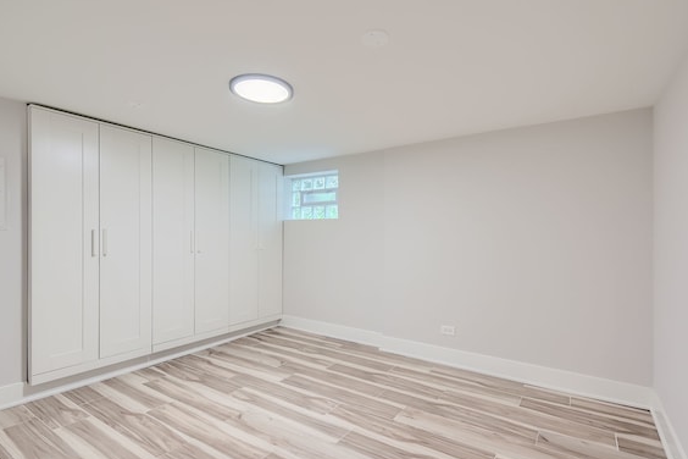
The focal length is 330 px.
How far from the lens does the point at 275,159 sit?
4700mm

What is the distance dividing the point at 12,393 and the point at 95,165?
6.50 feet

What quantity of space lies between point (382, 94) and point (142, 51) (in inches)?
62.0

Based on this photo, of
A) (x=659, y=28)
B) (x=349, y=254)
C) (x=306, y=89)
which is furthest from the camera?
(x=349, y=254)

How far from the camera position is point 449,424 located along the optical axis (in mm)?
2452

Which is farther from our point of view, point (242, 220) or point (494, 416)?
point (242, 220)

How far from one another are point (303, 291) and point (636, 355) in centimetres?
369

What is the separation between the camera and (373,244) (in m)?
4.25

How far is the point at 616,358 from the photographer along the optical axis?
2.79 m

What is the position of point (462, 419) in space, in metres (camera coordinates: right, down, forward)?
(0.90, 1.44, 2.52)

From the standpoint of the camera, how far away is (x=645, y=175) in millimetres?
2713

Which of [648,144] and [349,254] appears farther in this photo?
[349,254]

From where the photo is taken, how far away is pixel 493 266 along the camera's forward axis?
3.39 meters

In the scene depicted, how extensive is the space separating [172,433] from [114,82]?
8.16ft

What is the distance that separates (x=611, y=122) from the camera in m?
2.85

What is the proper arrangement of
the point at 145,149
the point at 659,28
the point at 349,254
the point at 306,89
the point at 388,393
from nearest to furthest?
the point at 659,28 → the point at 306,89 → the point at 388,393 → the point at 145,149 → the point at 349,254

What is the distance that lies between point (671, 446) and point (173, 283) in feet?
14.2

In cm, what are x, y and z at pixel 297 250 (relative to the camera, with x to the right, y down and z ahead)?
(-71, 32, 496)

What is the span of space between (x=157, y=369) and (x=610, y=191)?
463 centimetres

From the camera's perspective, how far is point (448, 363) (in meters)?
3.61

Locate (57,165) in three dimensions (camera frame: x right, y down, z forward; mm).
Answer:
(-2481, -557, 2879)

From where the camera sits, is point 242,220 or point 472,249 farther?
point 242,220

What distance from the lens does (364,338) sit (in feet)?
14.0
